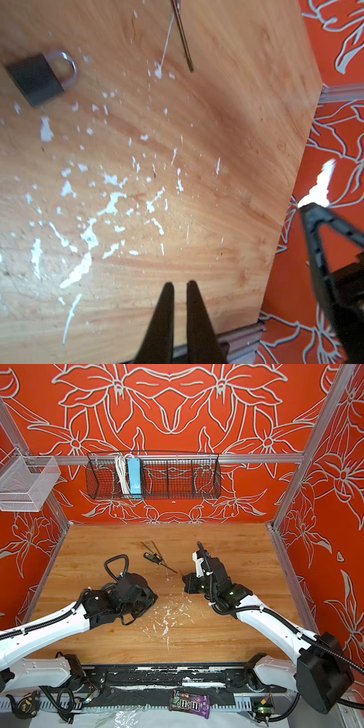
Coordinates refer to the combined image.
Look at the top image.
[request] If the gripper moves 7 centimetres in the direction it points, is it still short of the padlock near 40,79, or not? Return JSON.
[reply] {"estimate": true}
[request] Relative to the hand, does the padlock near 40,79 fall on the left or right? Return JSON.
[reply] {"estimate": "left"}
